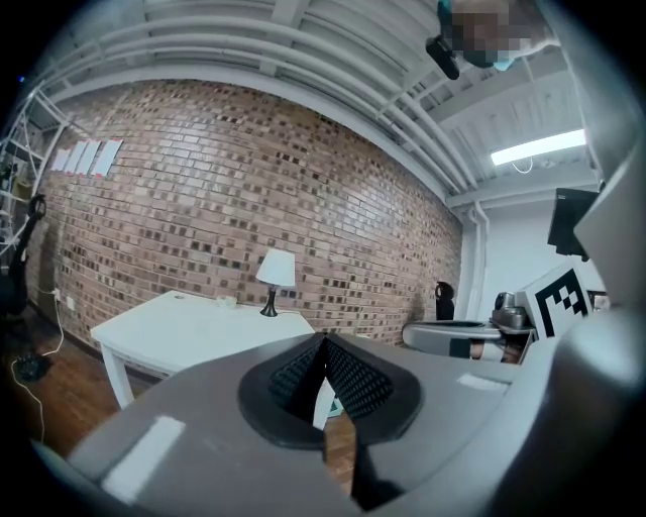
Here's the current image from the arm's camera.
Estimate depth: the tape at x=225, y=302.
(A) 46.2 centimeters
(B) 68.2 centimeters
B
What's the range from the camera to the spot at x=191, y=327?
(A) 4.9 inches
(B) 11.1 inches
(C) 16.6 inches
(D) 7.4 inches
C
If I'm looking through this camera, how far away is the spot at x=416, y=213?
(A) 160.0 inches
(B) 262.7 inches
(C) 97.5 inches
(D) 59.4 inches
D
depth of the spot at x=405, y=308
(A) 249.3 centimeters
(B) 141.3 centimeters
B
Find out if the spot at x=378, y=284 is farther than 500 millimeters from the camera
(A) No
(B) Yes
B
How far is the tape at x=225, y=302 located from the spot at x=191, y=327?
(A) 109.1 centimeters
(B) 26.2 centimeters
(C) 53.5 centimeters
B
